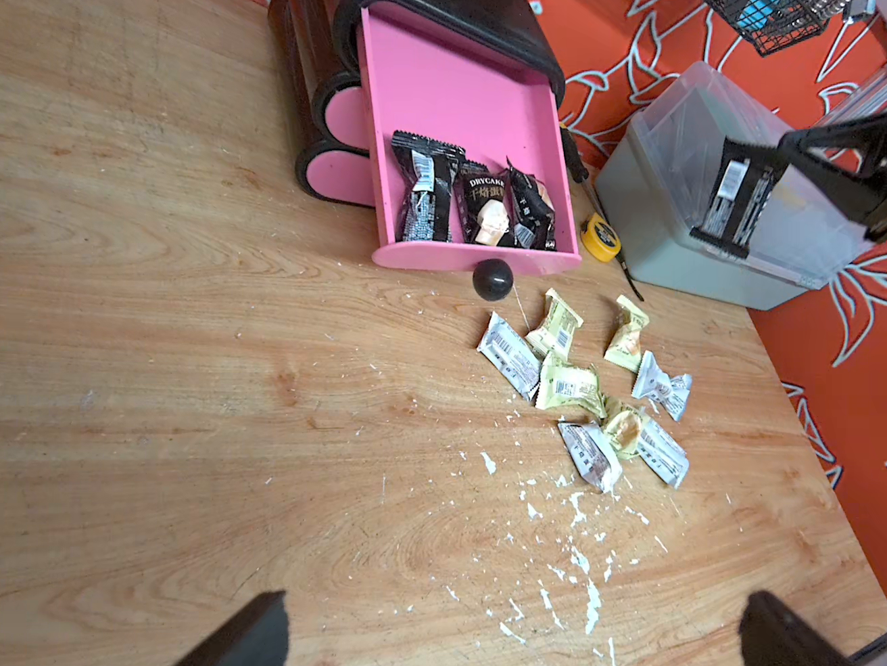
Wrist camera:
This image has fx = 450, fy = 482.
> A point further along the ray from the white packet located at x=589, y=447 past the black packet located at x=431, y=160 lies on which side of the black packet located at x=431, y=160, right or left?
left
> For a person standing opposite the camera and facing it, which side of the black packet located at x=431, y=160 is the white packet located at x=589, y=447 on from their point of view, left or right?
left
